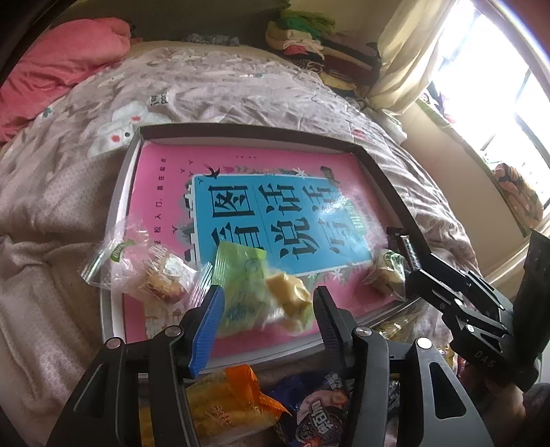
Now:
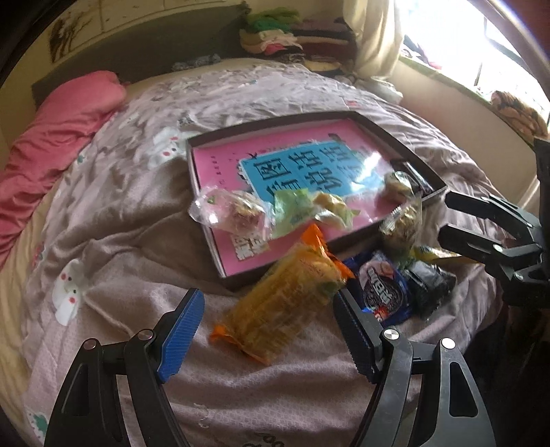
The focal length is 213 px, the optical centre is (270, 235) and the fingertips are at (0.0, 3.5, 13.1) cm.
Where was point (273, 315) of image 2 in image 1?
out of view
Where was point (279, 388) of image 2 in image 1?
out of view
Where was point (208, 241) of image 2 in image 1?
[103, 311]
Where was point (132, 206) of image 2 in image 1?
[45, 213]
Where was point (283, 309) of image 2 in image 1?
out of view
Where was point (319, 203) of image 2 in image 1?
[274, 294]
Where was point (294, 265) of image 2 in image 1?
[204, 408]
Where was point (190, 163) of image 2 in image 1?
[130, 164]
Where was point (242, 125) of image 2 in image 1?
[220, 125]
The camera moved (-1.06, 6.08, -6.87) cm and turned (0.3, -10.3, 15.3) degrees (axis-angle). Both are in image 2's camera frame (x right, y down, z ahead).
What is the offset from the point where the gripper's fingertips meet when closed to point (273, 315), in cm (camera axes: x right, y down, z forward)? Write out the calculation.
Same point in image 1: out of view, so can't triangulate
Depth ≈ 12.7 cm
Right of the camera ≈ 0.2 cm
Down from the camera ≈ 5.0 cm
From the fingertips = (right, down, depth) - fingertips = (0.2, 5.0, 12.7) - (0.0, 3.5, 13.1) = (0.2, 1.5, -0.4) cm
If I closed now, would that point be between the fingertips? maybe
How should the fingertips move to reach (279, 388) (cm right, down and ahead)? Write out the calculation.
Same point in image 1: out of view, so can't triangulate
Depth ≈ 11.7 cm
Right of the camera ≈ 0.6 cm
Down from the camera ≈ 10.4 cm
From the fingertips = (right, down, depth) - fingertips = (0.6, 10.4, 11.7) - (0.0, 3.5, 13.1) = (0.6, 6.9, -1.4) cm
If I closed now, would that point be between the fingertips? no
